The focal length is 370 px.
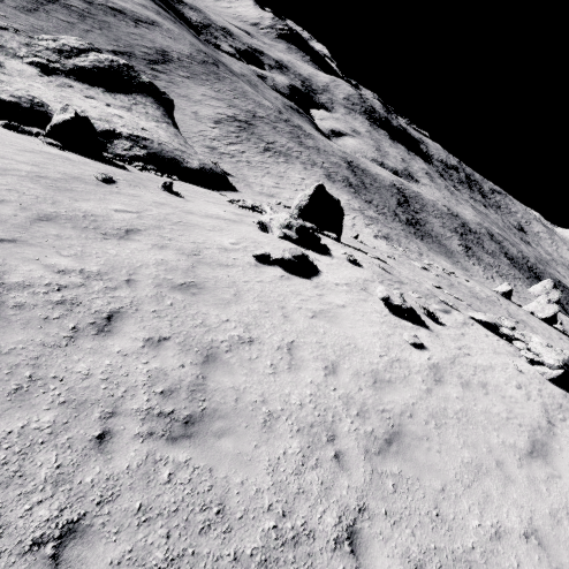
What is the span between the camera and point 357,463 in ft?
22.9

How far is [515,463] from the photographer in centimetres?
888

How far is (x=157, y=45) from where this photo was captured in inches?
2744

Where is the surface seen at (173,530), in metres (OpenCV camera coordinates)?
(-1.47, 3.23, 4.68)

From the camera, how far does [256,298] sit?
34.1 feet

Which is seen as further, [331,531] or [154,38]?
[154,38]

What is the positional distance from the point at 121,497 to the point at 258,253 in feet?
29.0

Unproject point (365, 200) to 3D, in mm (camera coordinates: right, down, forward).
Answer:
(14075, -14821, 67372)

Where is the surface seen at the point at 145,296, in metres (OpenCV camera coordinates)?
(-3.22, 0.28, 8.22)

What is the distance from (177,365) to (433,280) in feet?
86.6

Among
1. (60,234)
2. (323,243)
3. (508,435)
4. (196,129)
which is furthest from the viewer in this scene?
(196,129)

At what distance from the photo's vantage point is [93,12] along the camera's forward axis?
209 feet

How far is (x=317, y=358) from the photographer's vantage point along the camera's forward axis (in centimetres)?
905

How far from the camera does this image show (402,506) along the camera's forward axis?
22.0ft

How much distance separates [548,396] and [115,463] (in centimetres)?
1211

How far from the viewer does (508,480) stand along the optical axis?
329 inches

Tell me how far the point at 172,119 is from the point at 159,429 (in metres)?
38.6

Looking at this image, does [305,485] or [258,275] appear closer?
[305,485]

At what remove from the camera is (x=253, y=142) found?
58.3 meters

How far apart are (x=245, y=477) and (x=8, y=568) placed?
10.4ft

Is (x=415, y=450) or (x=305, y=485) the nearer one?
(x=305, y=485)

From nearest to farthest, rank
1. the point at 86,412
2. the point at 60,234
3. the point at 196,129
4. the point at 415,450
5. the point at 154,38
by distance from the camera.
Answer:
1. the point at 86,412
2. the point at 415,450
3. the point at 60,234
4. the point at 196,129
5. the point at 154,38

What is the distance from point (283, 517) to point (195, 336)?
385cm
